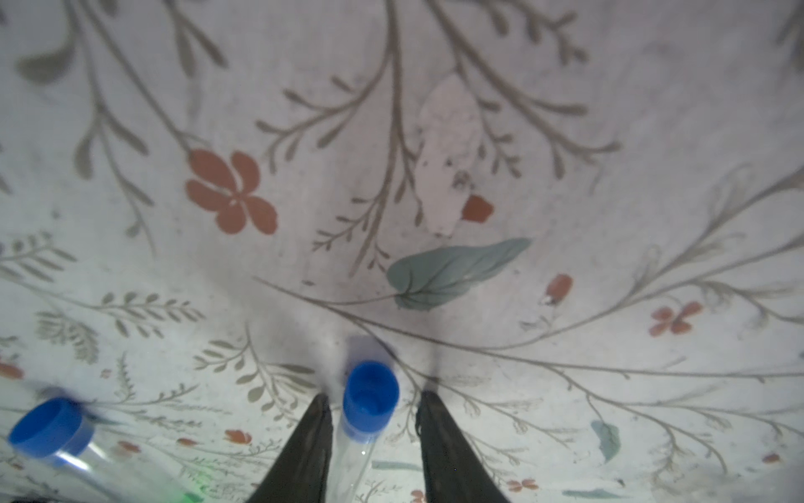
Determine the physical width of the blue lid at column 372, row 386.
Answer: 15 millimetres
